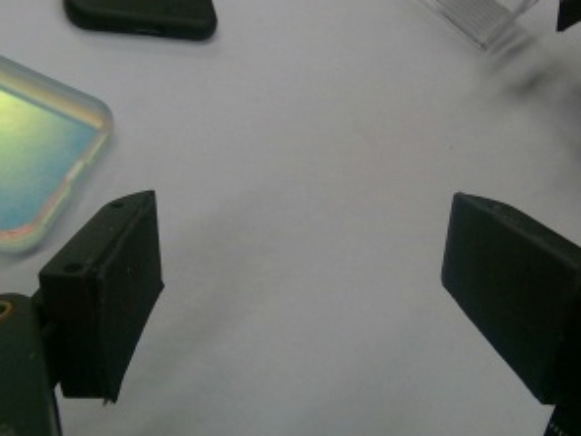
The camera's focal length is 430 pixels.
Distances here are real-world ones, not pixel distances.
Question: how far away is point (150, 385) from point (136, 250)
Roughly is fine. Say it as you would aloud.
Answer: Seven centimetres

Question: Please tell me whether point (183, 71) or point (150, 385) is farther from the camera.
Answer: Point (183, 71)

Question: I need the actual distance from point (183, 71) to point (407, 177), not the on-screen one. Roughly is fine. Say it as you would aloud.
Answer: Thirteen centimetres

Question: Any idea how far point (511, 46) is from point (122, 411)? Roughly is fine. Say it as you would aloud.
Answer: Forty centimetres

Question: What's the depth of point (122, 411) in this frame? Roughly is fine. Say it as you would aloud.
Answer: Thirteen centimetres

